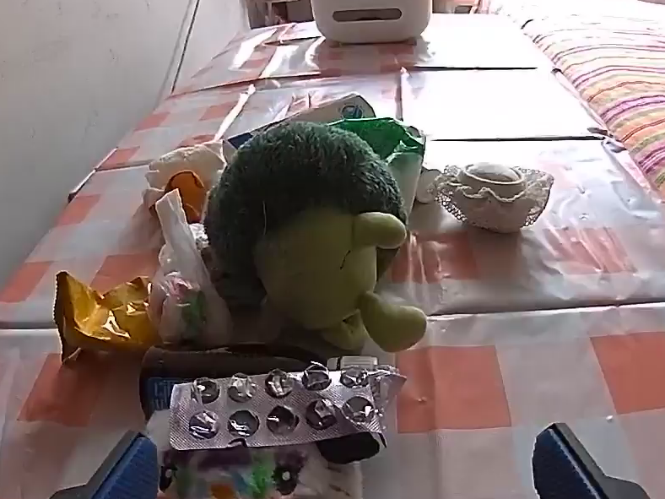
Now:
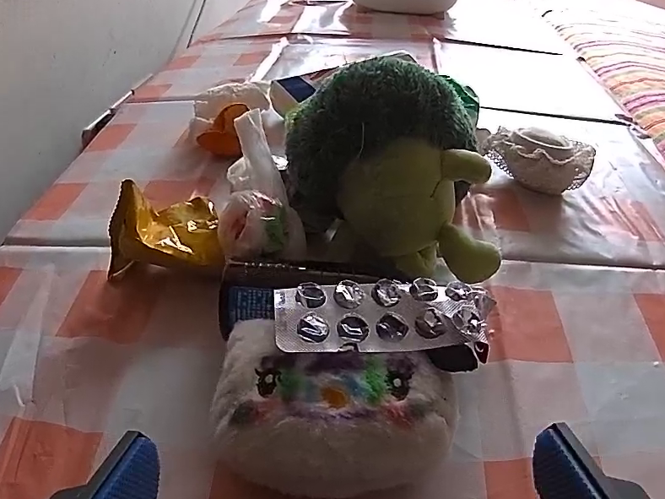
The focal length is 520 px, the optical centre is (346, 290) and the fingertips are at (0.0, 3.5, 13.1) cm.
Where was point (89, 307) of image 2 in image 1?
[45, 392]
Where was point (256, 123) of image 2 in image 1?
[175, 205]
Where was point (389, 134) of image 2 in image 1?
[291, 209]
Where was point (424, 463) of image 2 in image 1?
out of view
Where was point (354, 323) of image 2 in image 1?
[243, 418]
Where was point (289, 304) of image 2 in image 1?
[183, 400]
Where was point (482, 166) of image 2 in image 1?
[394, 228]
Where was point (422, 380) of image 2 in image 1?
[310, 473]
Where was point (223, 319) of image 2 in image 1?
[144, 408]
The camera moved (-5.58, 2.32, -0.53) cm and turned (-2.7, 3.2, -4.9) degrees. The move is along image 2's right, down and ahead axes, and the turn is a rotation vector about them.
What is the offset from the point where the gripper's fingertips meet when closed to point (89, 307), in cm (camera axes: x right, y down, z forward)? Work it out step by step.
Same point in image 1: (45, 392)
Lens distortion: too large to triangulate
Depth ≈ 27.5 cm
Right of the camera ≈ -14.9 cm
Down from the camera ≈ 1.0 cm
Offset = (right, down, depth) - fingertips = (-14.9, 1.0, 27.5) - (0.0, 3.5, 13.1) = (-14.9, -2.5, 14.4) cm
If I closed now, would that point be between the fingertips? no
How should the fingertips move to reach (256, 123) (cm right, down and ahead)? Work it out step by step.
Same point in image 1: (175, 205)
Lens distortion: small
Corrected for the turn = (175, 205) rotated by (2.7, -3.2, 4.9) degrees = (150, 162)
Parallax in x = 150 - 256 = -106 px
Pixels from centre = 150 - 346 = -196 px
Depth = (focal length × move right - pixels from centre × move ahead) / parallax = (520 × (-5.58) - (-196) × (-0.53)) / (-106) = (-2901.6 - 103.88) / (-106) = -3005.48 / (-106) = 28.4 cm
Right of the camera ≈ -5.1 cm
Down from the camera ≈ -9.5 cm
Offset = (right, down, depth) - fingertips = (-5.1, -9.5, 28.4) - (0.0, 3.5, 13.1) = (-5.1, -13.0, 15.3) cm
If I closed now, would that point be between the fingertips? no
